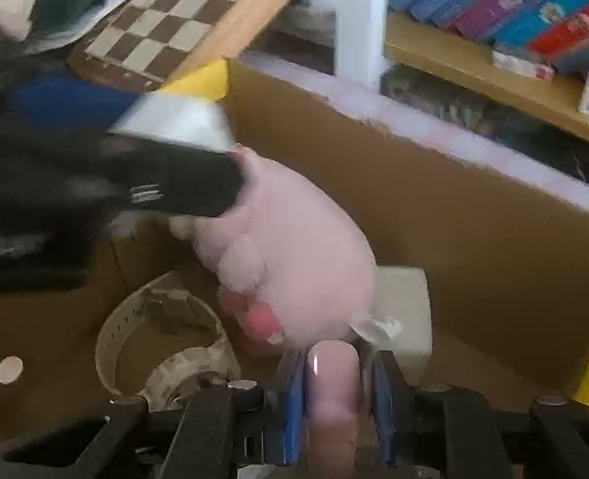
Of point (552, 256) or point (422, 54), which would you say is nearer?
point (552, 256)

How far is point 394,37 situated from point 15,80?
1.356 feet

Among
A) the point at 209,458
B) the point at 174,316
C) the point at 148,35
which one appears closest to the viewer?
the point at 209,458

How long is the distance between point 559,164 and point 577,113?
0.10m

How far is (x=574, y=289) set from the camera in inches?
8.17

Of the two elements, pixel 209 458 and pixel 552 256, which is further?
pixel 552 256

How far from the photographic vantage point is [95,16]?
1.536ft

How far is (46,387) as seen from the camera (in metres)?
0.27

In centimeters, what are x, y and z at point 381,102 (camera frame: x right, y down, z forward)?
(7.6, -12.2, 46.2)

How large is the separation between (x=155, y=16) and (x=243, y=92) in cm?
22.5

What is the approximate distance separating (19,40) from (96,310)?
0.975ft

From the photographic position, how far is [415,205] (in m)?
0.24

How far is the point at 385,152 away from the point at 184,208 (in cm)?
13.1

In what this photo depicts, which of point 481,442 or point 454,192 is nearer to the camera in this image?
point 481,442

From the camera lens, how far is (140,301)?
0.29 meters

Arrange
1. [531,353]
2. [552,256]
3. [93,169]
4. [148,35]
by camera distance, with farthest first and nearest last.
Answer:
[148,35] > [531,353] > [552,256] > [93,169]

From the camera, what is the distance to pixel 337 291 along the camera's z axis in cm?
22.0

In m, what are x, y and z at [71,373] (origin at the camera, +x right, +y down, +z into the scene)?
(-0.124, 0.073, 0.272)

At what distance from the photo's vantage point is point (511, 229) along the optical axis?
8.44 inches

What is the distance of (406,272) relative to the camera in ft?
0.87

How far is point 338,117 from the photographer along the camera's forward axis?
248mm

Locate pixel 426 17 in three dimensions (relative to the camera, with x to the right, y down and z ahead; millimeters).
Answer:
(128, -220, 488)

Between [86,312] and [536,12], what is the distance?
0.43 m
